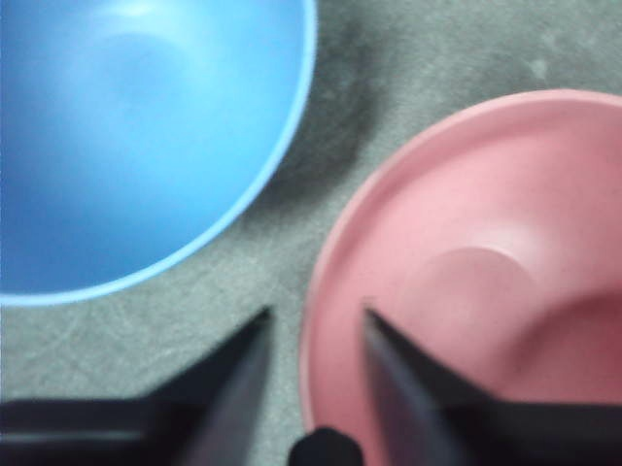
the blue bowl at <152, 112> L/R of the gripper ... left
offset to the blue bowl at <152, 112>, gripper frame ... left: 6.9 cm; up: 5.3 cm; forward: 7.5 cm
